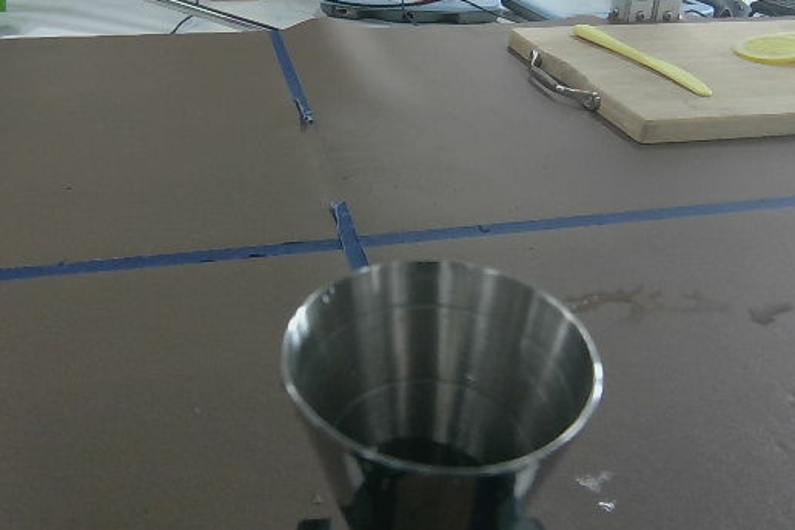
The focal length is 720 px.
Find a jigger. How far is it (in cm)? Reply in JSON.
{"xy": [442, 372], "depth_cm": 18.1}
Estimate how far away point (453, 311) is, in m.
0.179
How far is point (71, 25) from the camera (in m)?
1.086
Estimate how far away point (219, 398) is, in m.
0.261
